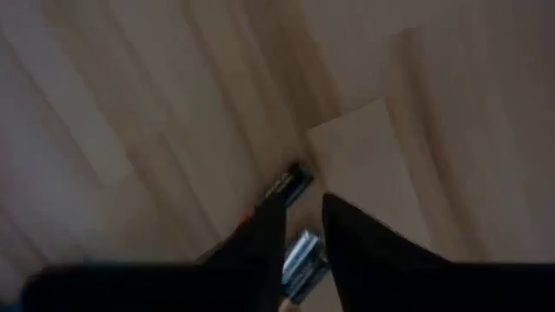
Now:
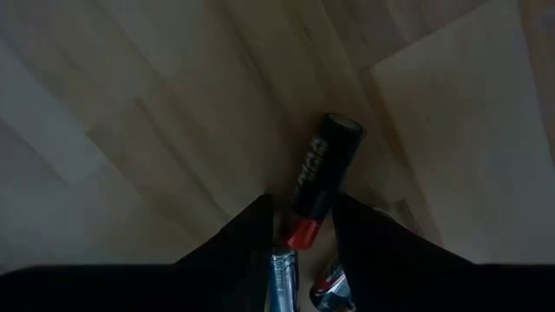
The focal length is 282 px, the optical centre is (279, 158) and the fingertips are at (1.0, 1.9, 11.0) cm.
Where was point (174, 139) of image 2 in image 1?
[182, 161]
